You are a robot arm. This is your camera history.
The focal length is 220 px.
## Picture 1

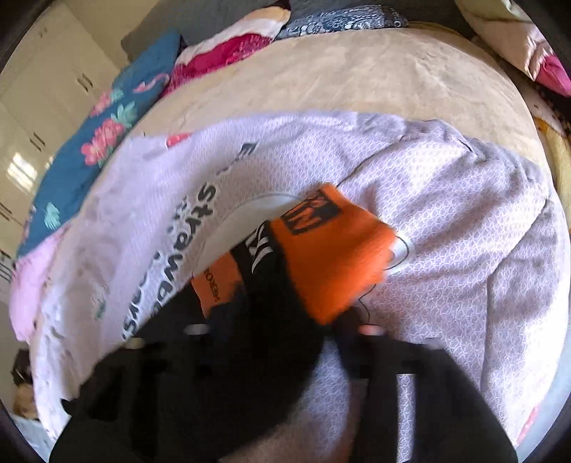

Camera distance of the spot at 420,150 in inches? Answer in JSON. {"estimate_in": 4.3}
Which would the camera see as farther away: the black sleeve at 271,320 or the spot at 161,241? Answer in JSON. {"estimate": "spot at 161,241"}
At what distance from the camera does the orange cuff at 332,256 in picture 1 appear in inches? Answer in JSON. {"estimate_in": 4.0}
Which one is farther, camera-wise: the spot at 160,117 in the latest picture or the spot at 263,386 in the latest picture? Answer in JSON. {"estimate": "spot at 160,117 in the latest picture"}
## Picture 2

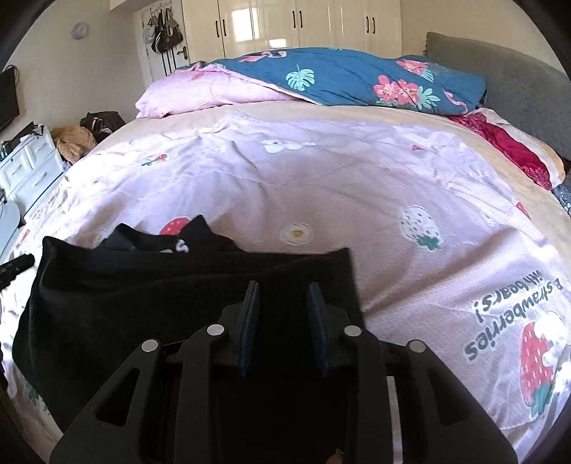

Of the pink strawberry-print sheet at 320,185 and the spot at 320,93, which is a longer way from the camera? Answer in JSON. {"estimate": "spot at 320,93"}
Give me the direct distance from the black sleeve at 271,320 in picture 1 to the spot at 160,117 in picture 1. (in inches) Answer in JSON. {"estimate_in": 26.0}
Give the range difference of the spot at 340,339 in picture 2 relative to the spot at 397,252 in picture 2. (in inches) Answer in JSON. {"estimate_in": -4.9}
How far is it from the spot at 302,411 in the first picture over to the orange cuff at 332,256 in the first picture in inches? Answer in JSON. {"estimate_in": 3.2}
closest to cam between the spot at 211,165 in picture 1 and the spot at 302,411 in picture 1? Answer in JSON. {"estimate": "spot at 302,411 in picture 1"}
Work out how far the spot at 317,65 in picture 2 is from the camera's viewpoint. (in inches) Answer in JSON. {"estimate_in": 24.9}
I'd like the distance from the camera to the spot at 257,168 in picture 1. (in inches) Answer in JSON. {"estimate_in": 6.5}
